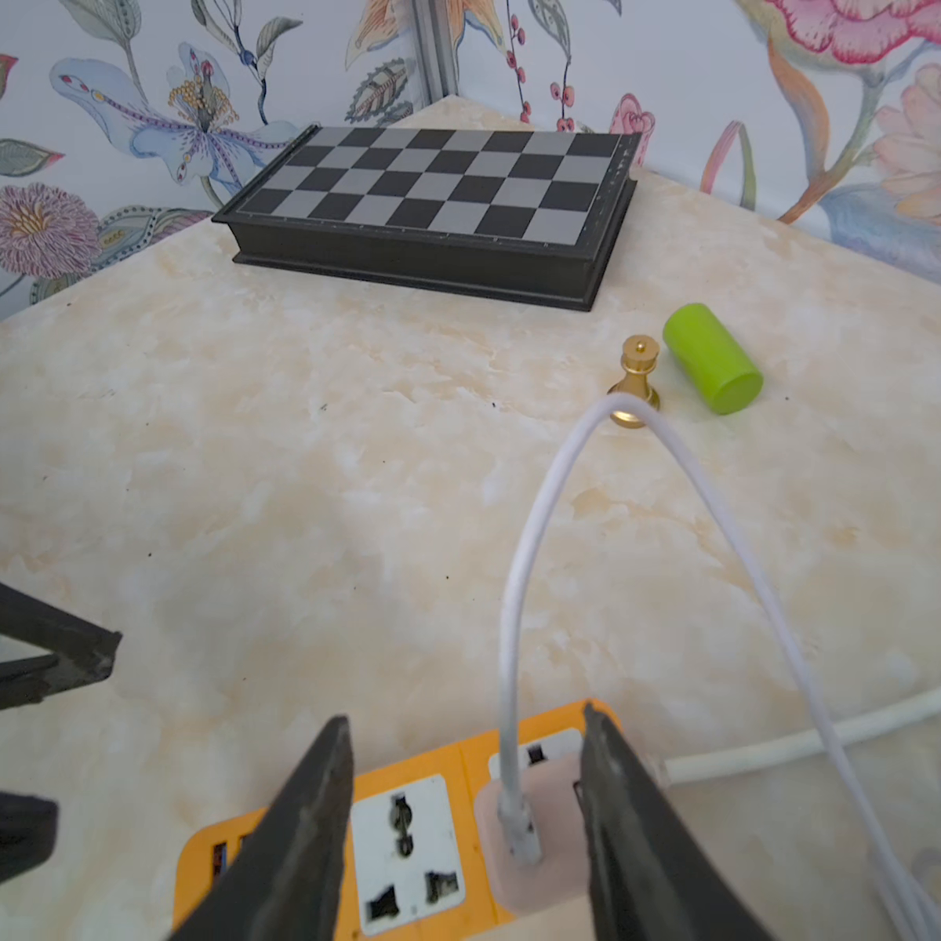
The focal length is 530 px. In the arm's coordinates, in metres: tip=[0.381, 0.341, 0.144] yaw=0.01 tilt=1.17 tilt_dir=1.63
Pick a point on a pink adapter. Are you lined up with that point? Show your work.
Pink adapter: at (535, 841)
Spot straight below the gripper: (497, 804)
Gap right in the image ≈ 0.009 m
Gap up in the image ≈ -0.007 m
Image right, in the arm's axes = (cos(yaw), sin(yaw)) = (cos(0.01), sin(0.01)) = (1.000, 0.010)
Image up, in the arm's axes = (-sin(yaw), cos(yaw)) = (-0.010, 1.000)
Move = gap right * image right + gap up * image up = 0.009 * (1.000, 0.010) + (-0.007) * (-0.010, 1.000) = (0.009, -0.007) m
New position = tip + move = (0.381, 0.341) + (0.009, -0.007) = (0.390, 0.334) m
Distance to move = sqrt(0.009^2 + (-0.007)^2) = 0.011 m
Lined up (within 0.02 m)? 0.011 < 0.02, so yes
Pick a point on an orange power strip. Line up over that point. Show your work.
Orange power strip: at (408, 841)
Spot straight below the gripper: (497, 804)
Gap right in the image ≈ -0.033 m
Gap up in the image ≈ -0.002 m
Image right, in the arm's axes = (cos(yaw), sin(yaw)) = (cos(0.01), sin(0.01)) = (1.000, 0.010)
Image up, in the arm's axes = (-sin(yaw), cos(yaw)) = (-0.010, 1.000)
Move = gap right * image right + gap up * image up = -0.033 * (1.000, 0.010) + (-0.002) * (-0.010, 1.000) = (-0.033, -0.002) m
New position = tip + move = (0.381, 0.341) + (-0.033, -0.002) = (0.348, 0.339) m
Distance to move = sqrt((-0.033)^2 + (-0.002)^2) = 0.033 m
Lined up to begin with (within 0.02 m)? 0.033 >= 0.02, so no
